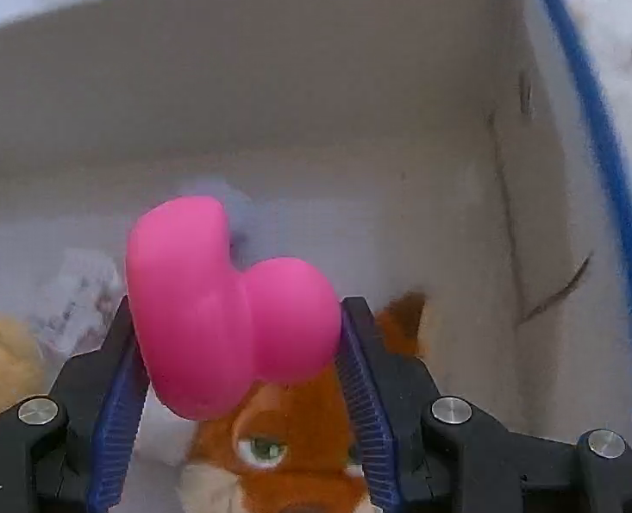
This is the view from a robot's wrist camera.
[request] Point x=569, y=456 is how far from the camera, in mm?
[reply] about 78 mm
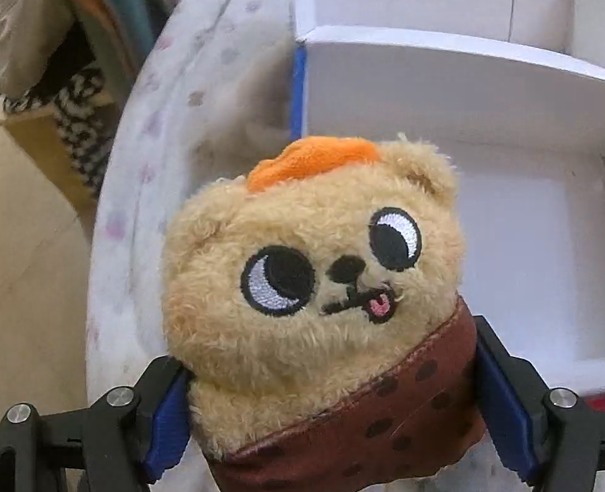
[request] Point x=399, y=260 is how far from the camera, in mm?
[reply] about 83 mm
